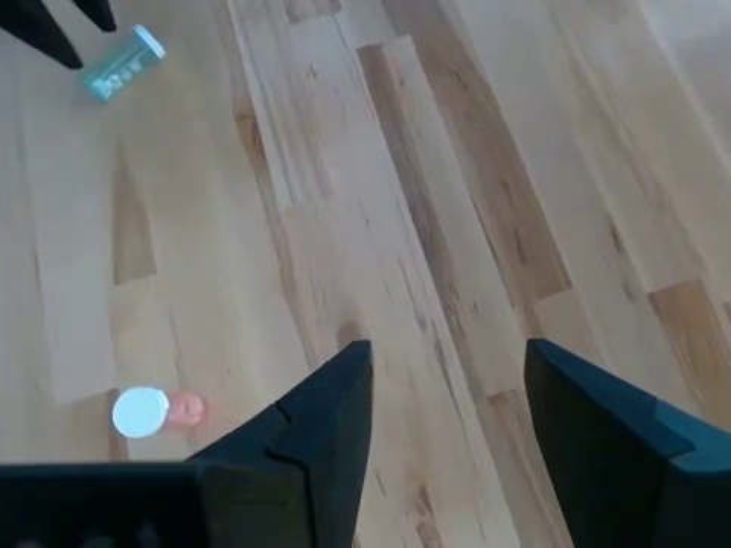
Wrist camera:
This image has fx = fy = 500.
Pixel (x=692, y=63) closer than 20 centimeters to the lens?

Nope.

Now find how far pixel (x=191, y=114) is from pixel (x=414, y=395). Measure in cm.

Around 26.7 centimeters, point to point.

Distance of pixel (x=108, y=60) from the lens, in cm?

It's roughly 39.6 centimeters from the lens.

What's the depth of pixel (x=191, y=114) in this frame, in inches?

Somewhere near 15.2 inches.

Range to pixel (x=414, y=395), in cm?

Depth: 31.4 centimeters.

